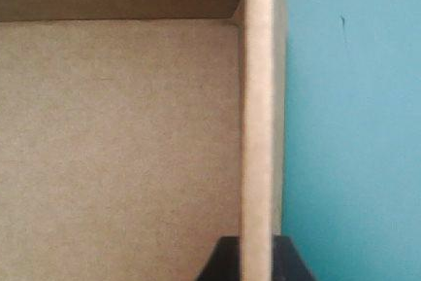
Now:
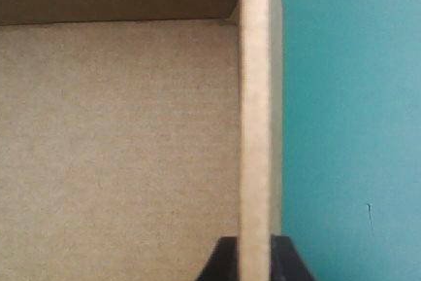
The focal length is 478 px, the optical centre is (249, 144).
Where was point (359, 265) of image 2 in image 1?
[318, 127]
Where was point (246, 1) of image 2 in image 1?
moved
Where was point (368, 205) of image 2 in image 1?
[328, 22]
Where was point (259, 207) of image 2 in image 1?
moved
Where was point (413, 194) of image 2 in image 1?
out of view
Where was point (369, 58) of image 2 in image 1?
out of view
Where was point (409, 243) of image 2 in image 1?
[401, 81]
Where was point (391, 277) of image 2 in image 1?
[372, 141]
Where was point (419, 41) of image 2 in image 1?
out of view
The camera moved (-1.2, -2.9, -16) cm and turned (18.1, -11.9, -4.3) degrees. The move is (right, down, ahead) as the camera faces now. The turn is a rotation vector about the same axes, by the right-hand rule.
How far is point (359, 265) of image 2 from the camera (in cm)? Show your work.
In image 1: (318, 127)
Lens distortion: small
With the camera's turn undone = (318, 127) rotated by (-18.1, 11.9, 4.3) degrees = (425, 295)
Parallax in x = 425 − 359 = 66 px
Pixels from centre = 425 − 249 = 176 px
Depth = (focal length × move right − pixels from centre × move ahead) ÷ parallax = (478 × (-1.2) − 176 × (-16)) ÷ 66 = (-573.6 − (-2816)) ÷ 66 = 2242.4 ÷ 66 = 34.0 cm
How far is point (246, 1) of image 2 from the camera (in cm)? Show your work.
In image 1: it moved, so can't triangulate
Estimated depth ≈ 8.2 cm
